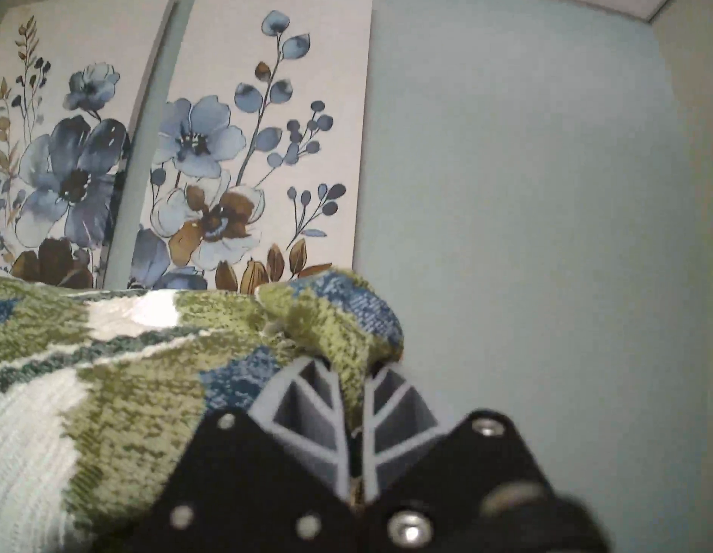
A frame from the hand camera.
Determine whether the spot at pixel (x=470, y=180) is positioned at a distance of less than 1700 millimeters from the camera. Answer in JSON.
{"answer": true}
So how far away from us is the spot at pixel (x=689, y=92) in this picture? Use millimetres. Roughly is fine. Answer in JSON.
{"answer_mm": 1078}
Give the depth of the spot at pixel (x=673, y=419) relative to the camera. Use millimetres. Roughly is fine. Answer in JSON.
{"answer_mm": 1003}
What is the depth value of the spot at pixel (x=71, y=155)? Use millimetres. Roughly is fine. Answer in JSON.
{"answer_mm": 1003}
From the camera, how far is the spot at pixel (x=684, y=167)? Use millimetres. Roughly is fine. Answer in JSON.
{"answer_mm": 1118}
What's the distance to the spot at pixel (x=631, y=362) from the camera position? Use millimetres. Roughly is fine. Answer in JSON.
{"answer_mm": 1023}
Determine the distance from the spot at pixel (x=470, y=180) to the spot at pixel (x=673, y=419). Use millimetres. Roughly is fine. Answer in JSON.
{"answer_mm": 997}
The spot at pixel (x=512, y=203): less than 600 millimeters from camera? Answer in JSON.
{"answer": false}
